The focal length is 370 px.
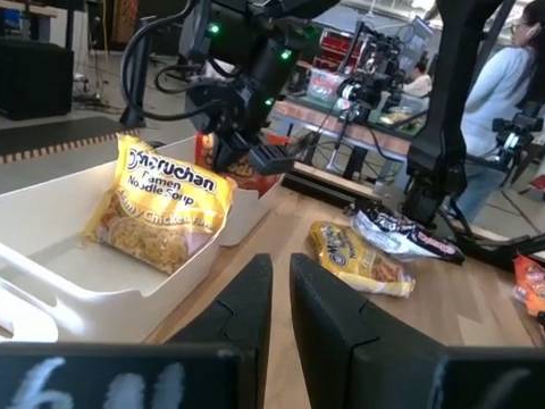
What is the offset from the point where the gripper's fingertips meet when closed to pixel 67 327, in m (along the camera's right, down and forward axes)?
(-0.131, 0.056, 0.109)

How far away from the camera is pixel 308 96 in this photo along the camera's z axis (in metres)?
1.793

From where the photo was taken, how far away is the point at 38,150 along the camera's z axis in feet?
8.206

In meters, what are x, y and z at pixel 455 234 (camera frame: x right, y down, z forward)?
(0.305, 0.051, 0.631)

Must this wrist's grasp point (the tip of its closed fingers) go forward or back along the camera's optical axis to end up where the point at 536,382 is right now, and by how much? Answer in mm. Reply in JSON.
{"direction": "back", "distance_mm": 72}

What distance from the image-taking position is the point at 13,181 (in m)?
2.072

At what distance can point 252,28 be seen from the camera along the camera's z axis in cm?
38.0

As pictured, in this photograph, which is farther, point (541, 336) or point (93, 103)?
point (93, 103)

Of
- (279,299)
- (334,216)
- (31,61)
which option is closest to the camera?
(279,299)

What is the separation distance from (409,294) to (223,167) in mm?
287

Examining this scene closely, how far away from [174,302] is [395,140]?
4.761 feet

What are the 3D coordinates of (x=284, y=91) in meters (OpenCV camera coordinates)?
(0.013, -0.134, 0.439)

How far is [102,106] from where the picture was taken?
11.968ft

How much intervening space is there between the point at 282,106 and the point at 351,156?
1264 millimetres

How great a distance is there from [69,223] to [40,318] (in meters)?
0.176

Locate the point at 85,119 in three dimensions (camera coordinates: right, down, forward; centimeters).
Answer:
(-172.7, -78.1, 329.5)

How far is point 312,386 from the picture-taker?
0.082 m

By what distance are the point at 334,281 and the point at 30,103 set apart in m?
3.557

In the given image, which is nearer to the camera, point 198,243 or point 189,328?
point 189,328

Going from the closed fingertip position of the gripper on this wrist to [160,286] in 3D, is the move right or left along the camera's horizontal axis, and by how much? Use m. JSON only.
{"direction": "left", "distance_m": 0.085}

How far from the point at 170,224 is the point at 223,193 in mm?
57

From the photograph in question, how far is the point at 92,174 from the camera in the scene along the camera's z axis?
0.342 m

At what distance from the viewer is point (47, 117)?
121.74 inches

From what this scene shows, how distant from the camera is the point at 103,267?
0.333m

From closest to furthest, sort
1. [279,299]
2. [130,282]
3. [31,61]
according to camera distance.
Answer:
1. [130,282]
2. [279,299]
3. [31,61]

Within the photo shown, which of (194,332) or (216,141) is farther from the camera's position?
(216,141)

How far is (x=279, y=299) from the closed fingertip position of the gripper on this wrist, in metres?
0.283
